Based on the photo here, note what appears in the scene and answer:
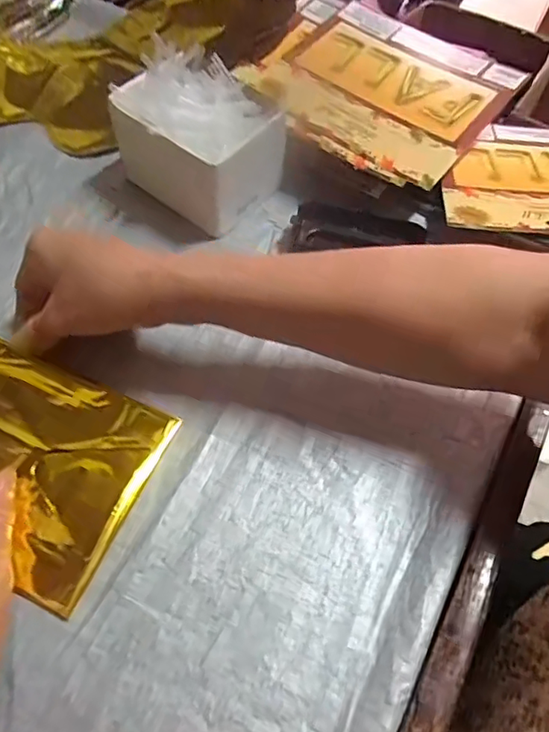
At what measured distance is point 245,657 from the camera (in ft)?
0.98

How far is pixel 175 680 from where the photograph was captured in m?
0.29

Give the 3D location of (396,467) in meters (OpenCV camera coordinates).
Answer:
(0.083, 0.069, 0.355)

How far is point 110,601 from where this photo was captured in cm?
31.0

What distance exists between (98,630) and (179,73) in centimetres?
40.9

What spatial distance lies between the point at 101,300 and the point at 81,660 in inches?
8.11

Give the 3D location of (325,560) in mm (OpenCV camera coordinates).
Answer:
(32, 121, 325)

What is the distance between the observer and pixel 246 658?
298 mm

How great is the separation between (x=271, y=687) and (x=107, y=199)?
0.40m

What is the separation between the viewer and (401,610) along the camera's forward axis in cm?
30.8

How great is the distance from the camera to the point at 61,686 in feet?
0.95

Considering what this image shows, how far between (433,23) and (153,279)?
3.856 feet

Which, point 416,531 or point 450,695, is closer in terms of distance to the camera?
point 450,695

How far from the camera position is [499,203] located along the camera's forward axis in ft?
1.48

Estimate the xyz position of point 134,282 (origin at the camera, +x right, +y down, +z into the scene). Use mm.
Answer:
(-81, -48, 300)

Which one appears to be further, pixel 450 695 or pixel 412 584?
pixel 412 584

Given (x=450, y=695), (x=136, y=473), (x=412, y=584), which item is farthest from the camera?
(x=136, y=473)

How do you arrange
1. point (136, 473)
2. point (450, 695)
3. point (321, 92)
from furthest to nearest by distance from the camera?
1. point (321, 92)
2. point (136, 473)
3. point (450, 695)

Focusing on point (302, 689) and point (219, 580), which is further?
point (219, 580)

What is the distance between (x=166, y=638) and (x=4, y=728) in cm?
9.3

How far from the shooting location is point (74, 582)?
0.32m

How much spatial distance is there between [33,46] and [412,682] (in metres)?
0.70

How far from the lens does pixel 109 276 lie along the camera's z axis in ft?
1.00
